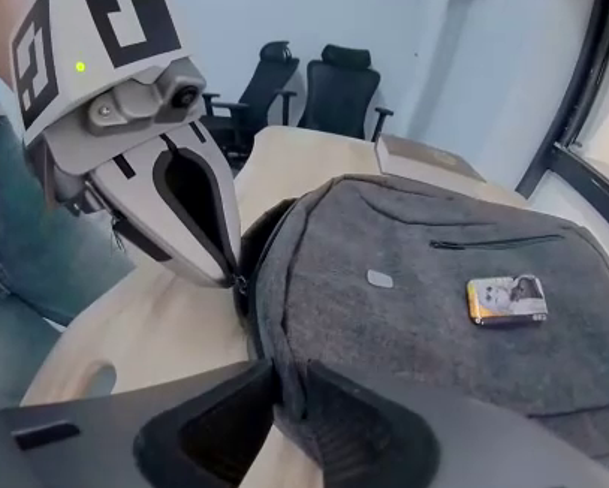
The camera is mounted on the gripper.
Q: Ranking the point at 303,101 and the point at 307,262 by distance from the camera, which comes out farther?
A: The point at 303,101 is more distant.
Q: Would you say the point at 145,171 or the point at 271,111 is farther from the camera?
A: I think the point at 271,111.
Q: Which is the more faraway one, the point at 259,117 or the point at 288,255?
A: The point at 259,117, by depth.
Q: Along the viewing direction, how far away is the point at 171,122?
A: Maybe 0.12 metres.
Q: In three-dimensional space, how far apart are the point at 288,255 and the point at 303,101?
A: Just about 1.67 metres.
